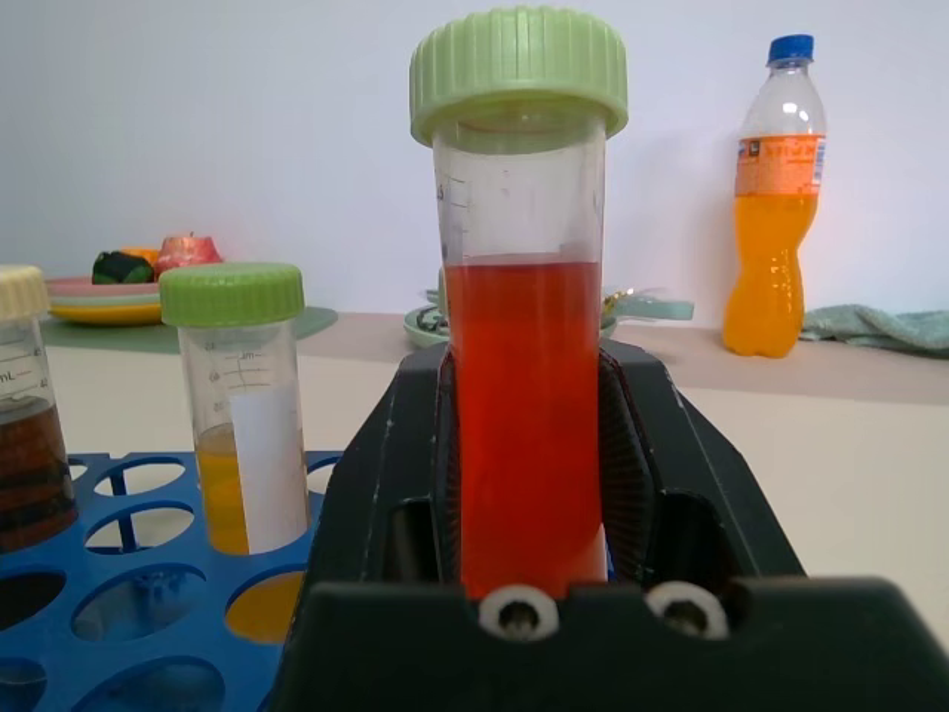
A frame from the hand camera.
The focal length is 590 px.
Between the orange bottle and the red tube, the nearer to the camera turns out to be the red tube.
